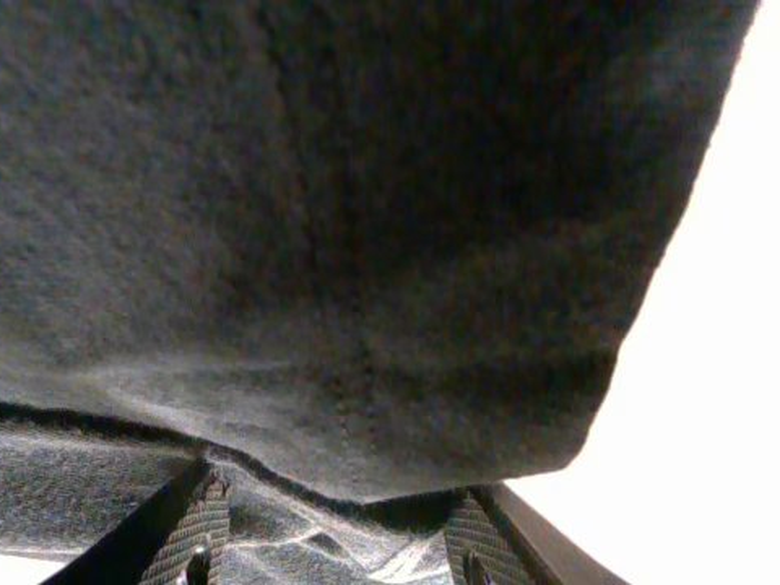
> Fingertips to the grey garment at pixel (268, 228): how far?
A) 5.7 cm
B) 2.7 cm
A
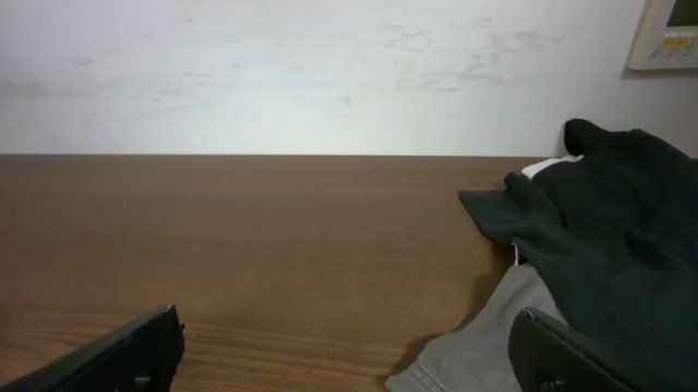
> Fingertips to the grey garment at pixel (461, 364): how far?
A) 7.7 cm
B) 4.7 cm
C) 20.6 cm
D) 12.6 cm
C
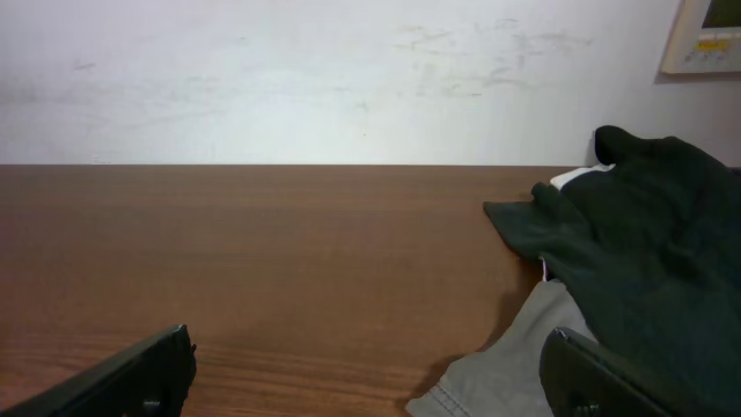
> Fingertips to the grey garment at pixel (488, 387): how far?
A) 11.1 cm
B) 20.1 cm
B
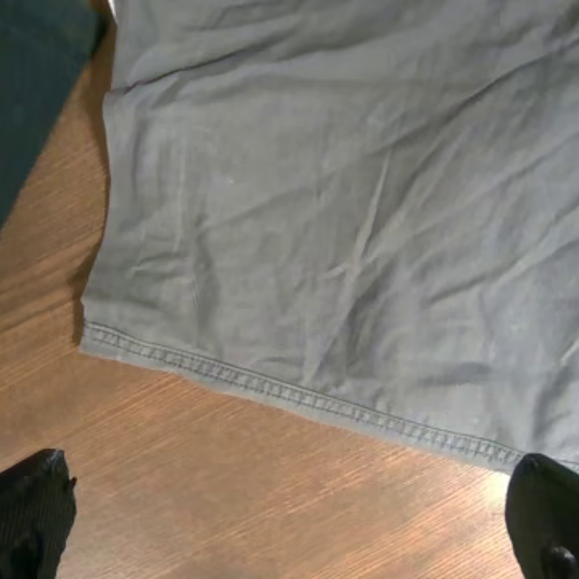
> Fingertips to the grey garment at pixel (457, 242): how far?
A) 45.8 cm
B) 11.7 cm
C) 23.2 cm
C
